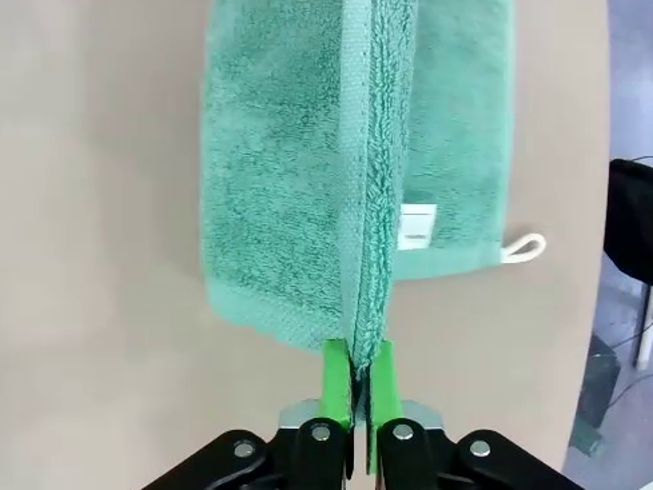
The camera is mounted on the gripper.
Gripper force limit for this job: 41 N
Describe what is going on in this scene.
A gripper with bright green fingertips is pinching a mint-green towel and holding up a fold of it. The towel has a white label and a white hanging loop, and it's over a plain beige surface. Part of the floor and some dark objects can be seen off to the right.
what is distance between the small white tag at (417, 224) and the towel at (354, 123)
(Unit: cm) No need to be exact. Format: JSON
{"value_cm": 16}
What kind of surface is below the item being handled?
It's a plain, beige tabletop with a curved edge.
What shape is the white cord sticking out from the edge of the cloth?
A small loop
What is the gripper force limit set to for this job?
The gripper force limit is set to 41 N.
